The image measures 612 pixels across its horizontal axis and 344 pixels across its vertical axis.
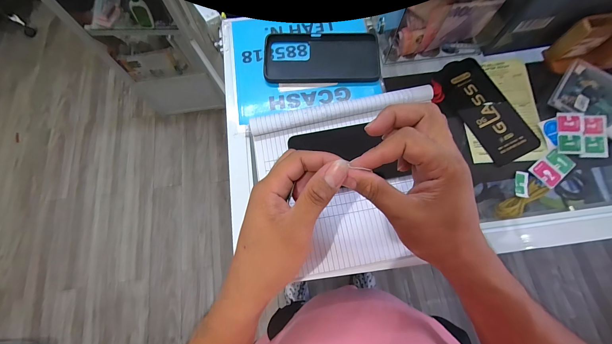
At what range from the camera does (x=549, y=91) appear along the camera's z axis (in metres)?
0.37

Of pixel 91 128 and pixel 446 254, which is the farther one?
pixel 91 128

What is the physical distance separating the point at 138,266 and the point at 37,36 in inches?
64.48

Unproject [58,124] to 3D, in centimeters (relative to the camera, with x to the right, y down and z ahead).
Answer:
(-142.7, -27.6, 153.4)

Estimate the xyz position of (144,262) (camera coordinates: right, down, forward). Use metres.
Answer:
(-0.799, 0.446, 1.314)

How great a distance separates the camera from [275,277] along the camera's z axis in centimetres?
21.1

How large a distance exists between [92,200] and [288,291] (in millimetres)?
1145

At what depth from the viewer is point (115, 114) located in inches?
60.73

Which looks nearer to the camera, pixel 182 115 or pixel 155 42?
pixel 155 42

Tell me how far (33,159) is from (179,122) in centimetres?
82.6

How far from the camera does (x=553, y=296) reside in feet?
4.07

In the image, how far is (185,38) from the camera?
1069mm

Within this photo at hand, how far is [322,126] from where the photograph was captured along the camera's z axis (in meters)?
0.36

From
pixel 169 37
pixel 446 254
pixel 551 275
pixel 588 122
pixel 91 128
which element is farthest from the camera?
pixel 91 128

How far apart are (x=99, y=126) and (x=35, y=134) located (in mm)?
371

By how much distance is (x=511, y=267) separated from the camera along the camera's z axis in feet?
4.12

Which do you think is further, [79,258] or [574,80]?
[79,258]

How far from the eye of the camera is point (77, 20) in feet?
3.20

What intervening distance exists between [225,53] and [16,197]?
1.78 meters

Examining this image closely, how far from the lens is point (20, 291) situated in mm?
1275

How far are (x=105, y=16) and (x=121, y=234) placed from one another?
3.254 ft

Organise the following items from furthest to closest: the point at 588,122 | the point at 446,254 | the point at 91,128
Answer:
the point at 91,128
the point at 588,122
the point at 446,254

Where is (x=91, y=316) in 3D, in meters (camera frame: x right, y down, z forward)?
(-1.008, 0.678, 1.250)
